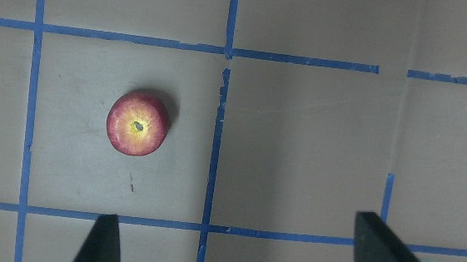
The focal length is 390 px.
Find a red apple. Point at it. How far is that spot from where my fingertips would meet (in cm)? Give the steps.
Where the fingertips would meet: at (234, 221), depth ≈ 16.0 cm
Red apple: at (138, 118), depth ≈ 43.5 cm
Ahead = object depth - fingertip depth = 43.5 - 16.0 = 27.5 cm
Right of the fingertips ≈ -8.7 cm
Down from the fingertips ≈ -1.7 cm
Straight-line distance = sqrt(ahead^2 + right^2 + down^2) = sqrt(27.5^2 + (-8.7)^2 + (-1.7)^2) = 28.9 cm
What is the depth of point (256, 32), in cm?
49.0
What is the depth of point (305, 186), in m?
0.52
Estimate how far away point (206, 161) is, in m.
0.51
